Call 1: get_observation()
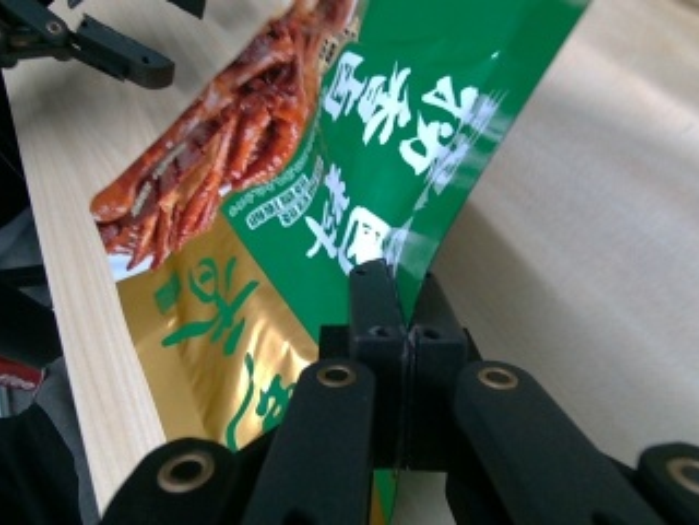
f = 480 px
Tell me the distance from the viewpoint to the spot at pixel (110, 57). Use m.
0.214 meters

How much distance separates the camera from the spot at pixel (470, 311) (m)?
0.151 meters

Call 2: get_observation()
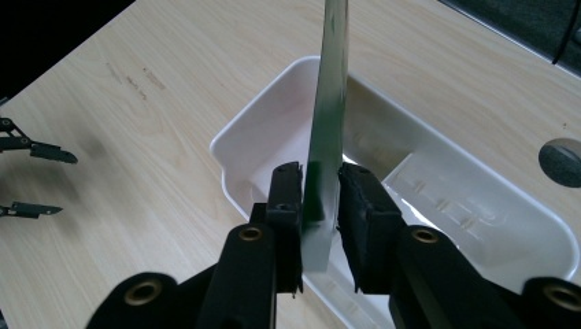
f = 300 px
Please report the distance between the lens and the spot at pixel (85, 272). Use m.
0.320 meters

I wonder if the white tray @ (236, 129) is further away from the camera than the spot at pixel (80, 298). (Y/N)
N

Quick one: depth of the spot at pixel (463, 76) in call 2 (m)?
0.322 meters

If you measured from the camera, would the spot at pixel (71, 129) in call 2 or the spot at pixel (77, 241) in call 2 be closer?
The spot at pixel (77, 241) in call 2

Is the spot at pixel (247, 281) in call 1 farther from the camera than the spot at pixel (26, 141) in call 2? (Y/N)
N

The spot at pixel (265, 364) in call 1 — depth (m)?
0.166 meters

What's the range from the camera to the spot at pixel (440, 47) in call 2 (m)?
0.337 meters

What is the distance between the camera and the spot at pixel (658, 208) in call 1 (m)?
0.140 meters

